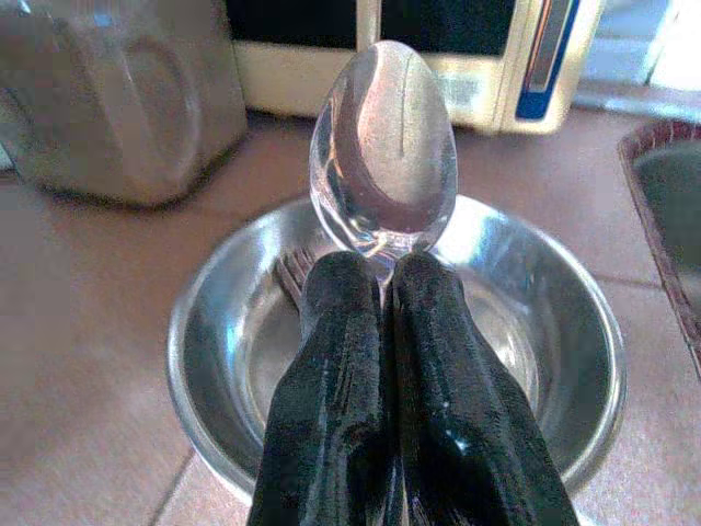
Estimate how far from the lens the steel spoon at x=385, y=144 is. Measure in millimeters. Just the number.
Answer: 125
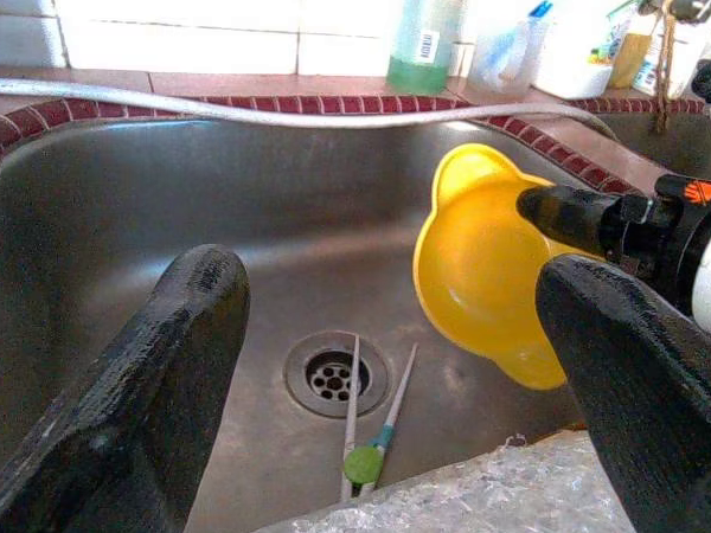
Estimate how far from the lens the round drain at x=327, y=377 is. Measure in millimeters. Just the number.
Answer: 400
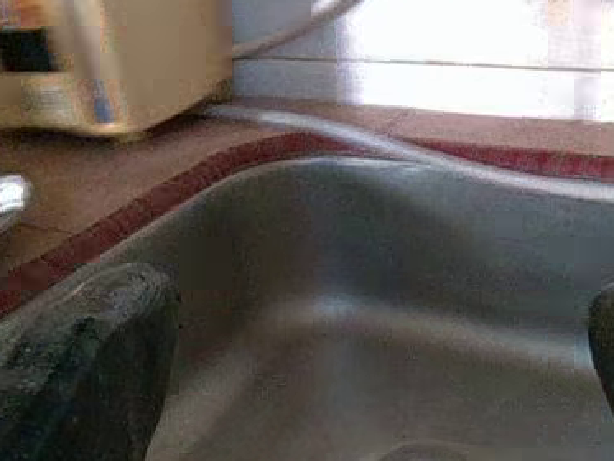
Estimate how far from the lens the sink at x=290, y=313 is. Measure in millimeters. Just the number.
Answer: 542
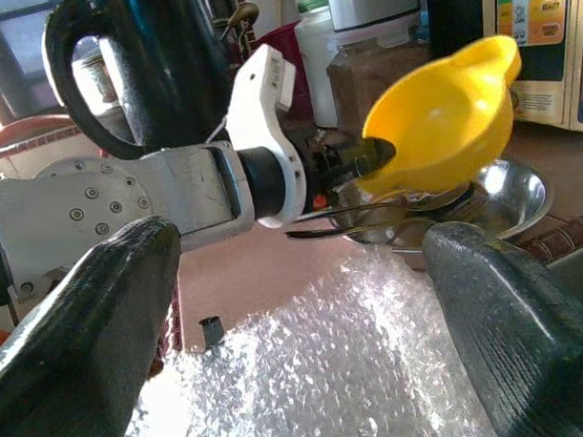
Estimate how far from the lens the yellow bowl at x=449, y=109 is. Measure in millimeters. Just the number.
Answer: 308
